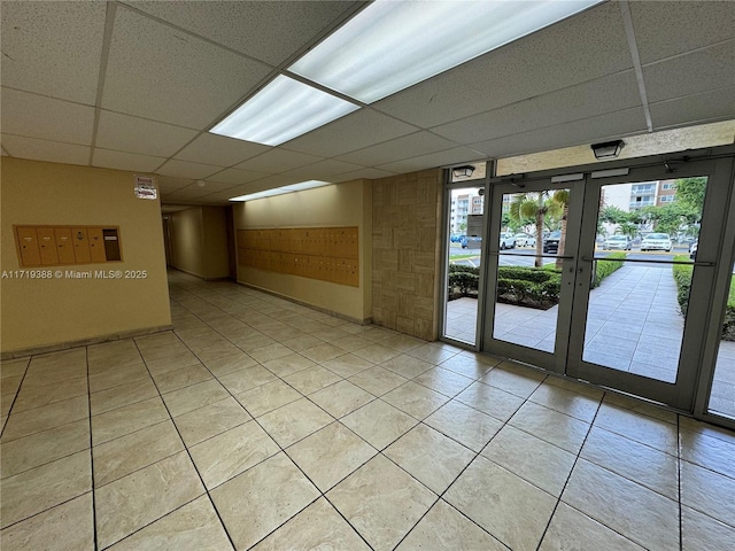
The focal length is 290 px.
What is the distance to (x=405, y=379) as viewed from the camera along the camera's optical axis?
3104 mm

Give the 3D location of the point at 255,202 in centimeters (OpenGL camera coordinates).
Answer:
(-283, 184, -735)

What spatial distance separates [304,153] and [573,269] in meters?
3.08

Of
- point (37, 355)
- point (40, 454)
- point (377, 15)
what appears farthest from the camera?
point (37, 355)

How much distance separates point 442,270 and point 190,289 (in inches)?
275

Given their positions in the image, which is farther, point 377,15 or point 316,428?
point 316,428

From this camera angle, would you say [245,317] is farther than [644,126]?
Yes

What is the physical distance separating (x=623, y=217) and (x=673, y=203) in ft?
1.11

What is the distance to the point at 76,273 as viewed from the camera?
3.90 metres

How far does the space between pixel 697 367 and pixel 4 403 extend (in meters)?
6.05

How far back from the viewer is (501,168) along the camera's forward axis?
3451 millimetres

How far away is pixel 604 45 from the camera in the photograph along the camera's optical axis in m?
1.34

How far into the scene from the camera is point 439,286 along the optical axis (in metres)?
4.09

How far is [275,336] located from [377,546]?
3309 mm

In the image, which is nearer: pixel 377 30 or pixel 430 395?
pixel 377 30

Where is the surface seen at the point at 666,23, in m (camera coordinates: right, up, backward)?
(1.24, 1.04, -1.20)

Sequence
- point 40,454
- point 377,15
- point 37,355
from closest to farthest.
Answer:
point 377,15 → point 40,454 → point 37,355

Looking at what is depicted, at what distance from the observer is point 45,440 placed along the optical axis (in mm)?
2162

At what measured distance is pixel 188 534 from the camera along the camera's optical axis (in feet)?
4.90

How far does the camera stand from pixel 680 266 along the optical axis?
111 inches

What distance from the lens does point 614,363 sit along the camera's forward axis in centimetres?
299

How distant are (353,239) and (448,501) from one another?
3.79m

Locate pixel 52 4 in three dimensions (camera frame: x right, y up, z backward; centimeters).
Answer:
(-122, 105, -112)
